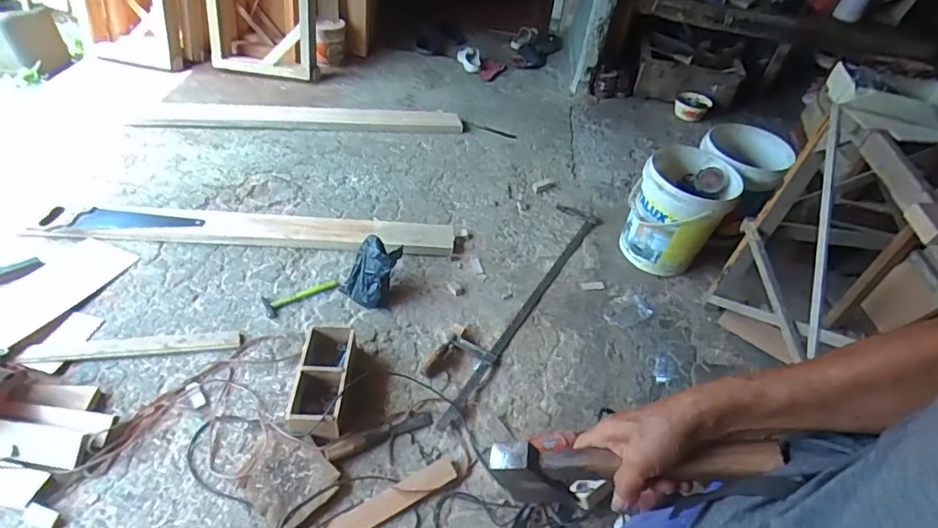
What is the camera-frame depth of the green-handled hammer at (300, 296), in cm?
167.6
